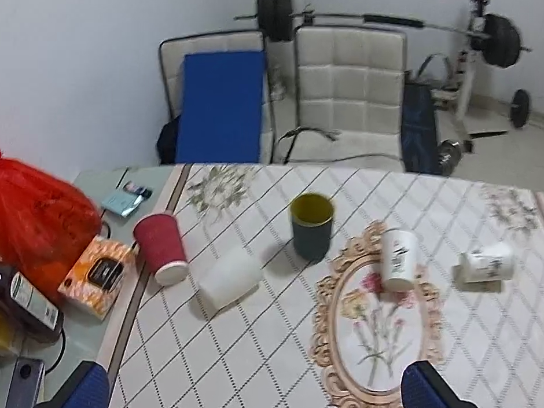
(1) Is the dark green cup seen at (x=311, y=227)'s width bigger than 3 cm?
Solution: Yes.
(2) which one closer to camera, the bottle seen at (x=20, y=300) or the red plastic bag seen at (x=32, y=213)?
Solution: The bottle is closer to the camera.
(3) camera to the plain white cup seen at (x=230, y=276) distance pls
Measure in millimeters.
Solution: 546 mm or so.
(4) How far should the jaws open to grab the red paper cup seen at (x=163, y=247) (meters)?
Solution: Around 0.077 m, I'd say.
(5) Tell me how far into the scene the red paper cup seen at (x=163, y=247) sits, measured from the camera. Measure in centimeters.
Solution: Estimated at 58.2 cm.
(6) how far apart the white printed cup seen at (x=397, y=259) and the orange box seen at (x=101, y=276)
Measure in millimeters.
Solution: Around 492 mm.
